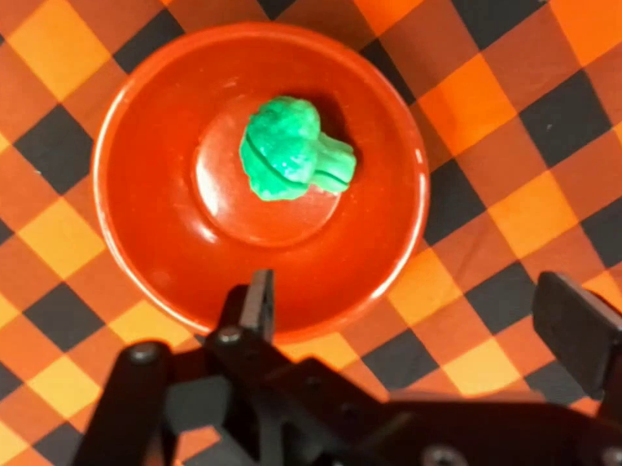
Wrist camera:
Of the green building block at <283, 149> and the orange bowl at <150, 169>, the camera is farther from the orange bowl.
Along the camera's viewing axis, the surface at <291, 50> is 0.22 m out.
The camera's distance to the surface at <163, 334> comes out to 0.33 m.
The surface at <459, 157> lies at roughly 0.28 m from the camera.
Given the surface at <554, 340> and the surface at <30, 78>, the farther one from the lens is the surface at <30, 78>.
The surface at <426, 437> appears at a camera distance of 0.08 m.
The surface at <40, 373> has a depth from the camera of 0.34 m.
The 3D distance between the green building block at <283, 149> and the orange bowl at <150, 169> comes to 0.09 m.
